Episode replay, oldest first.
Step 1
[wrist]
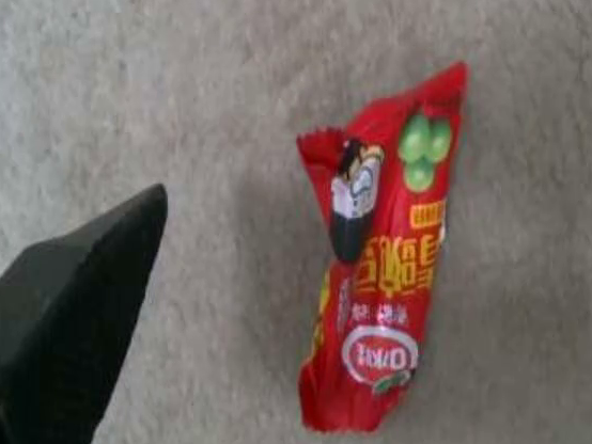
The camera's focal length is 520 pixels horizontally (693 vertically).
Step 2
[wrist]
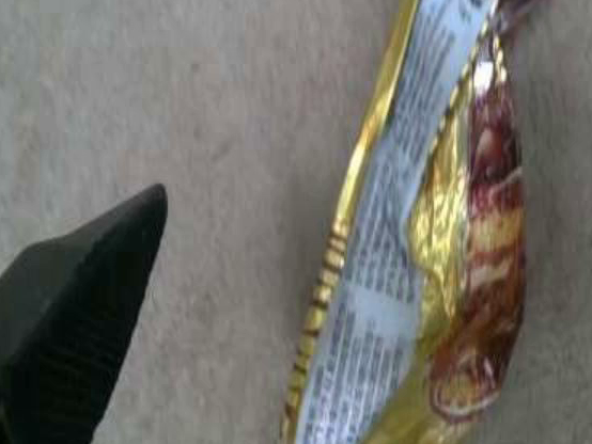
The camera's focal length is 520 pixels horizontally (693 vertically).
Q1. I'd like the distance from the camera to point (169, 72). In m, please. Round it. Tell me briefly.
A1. Point (169, 72) sits 0.19 metres from the camera.

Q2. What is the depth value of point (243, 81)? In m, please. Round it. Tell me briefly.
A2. Along the camera's viewing axis, point (243, 81) is 0.18 metres out.

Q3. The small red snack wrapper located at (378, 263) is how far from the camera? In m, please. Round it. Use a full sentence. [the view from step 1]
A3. The depth of the small red snack wrapper located at (378, 263) is 0.13 metres.

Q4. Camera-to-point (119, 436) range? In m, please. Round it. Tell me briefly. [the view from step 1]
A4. Point (119, 436) is at a depth of 0.15 metres.

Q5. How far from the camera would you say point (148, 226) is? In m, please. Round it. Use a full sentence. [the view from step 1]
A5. Judging by eye, point (148, 226) is 0.12 metres from the camera.

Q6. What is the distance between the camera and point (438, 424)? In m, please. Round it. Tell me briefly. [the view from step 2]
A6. Looking through the camera, point (438, 424) is about 0.15 metres away.

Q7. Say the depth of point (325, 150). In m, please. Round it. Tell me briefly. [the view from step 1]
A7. Point (325, 150) lies at roughly 0.12 metres from the camera.

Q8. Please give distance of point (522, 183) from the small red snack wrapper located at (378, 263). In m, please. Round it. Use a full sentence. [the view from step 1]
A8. The distance of point (522, 183) from the small red snack wrapper located at (378, 263) is about 0.04 metres.

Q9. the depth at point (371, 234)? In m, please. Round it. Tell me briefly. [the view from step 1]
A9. Point (371, 234) is at a depth of 0.13 metres.

